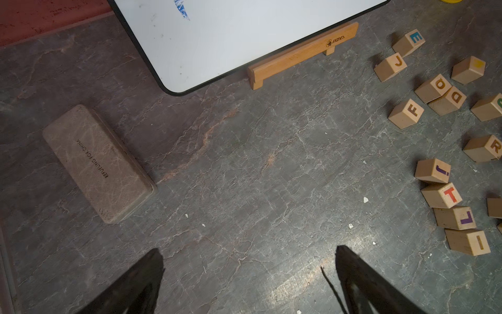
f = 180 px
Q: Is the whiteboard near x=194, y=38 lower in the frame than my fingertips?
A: No.
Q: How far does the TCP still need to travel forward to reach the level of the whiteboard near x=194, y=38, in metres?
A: Roughly 0.180 m.
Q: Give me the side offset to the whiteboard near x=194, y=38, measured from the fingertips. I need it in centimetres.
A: Left by 6.4 cm.
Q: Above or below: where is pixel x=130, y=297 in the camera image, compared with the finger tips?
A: Below.
